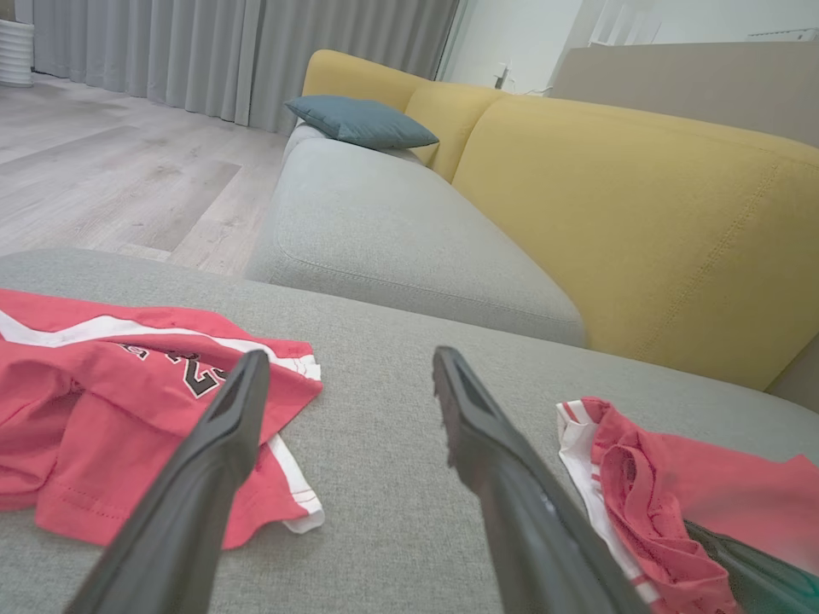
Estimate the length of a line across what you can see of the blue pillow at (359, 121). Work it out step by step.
Real size: about 62.6 cm
Endpoints: (288, 107), (435, 136)
Apparent size = sqrt((435 - 288)^2 + (136 - 107)^2) = 150 px
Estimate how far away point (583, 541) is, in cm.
5.8
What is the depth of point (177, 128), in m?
2.652
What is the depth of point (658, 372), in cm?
49.2
